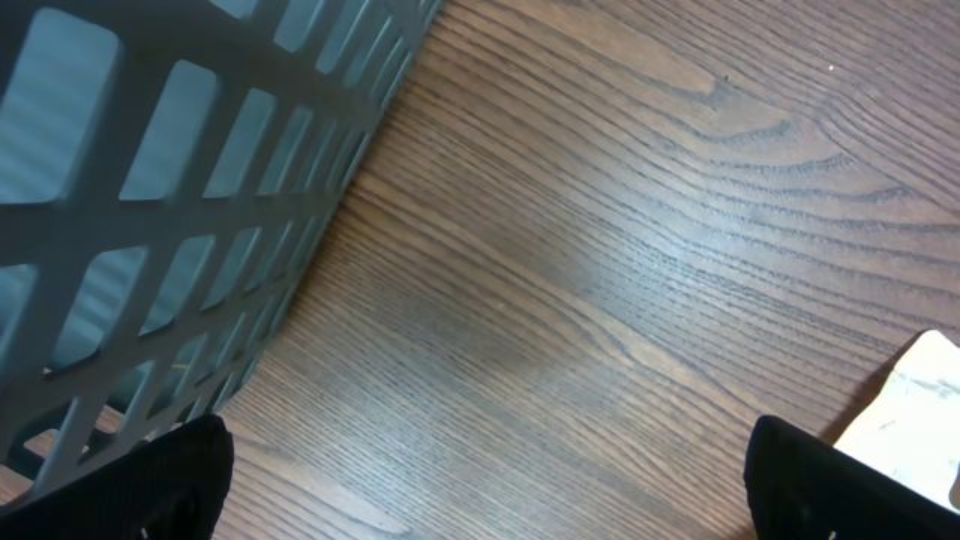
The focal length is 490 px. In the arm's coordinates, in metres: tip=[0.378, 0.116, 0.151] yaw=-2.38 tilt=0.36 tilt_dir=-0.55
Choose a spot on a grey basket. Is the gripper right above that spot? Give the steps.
Grey basket: pixel (161, 84)
Going straight down, the gripper lands at: (509, 304)
Error right in the picture ≈ -0.050 m
Error up in the picture ≈ 0.065 m
Picture right, in the arm's axes = (cos(yaw), sin(yaw)) = (cos(-2.38), sin(-2.38)) = (-0.724, -0.690)
Picture up, in the arm's axes = (-sin(yaw), cos(yaw)) = (0.690, -0.724)
Move = error right × picture right + error up × picture up = -0.050 × (-0.724, -0.690) + 0.065 × (0.690, -0.724) = (0.081, -0.013) m
New position = tip + move = (0.378, 0.116) + (0.081, -0.013) = (0.459, 0.103) m
Distance to move = √(0.081² + (-0.013)²) = 0.082 m
Lined up (within 0.02 m)? 0.082 ≥ 0.02, so no
